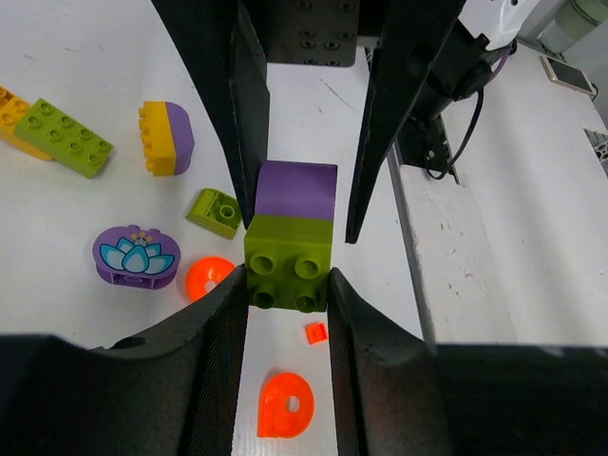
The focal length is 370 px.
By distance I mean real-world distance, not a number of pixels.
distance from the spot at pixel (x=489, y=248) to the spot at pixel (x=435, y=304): 5.9 inches.
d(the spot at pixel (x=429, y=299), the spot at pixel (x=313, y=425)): 7.3 inches.
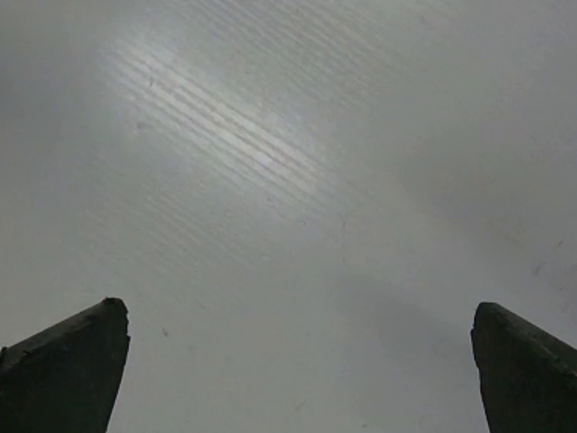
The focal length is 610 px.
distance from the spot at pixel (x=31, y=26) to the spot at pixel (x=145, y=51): 2.4 inches.
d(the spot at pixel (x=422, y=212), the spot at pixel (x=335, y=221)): 1.5 inches.
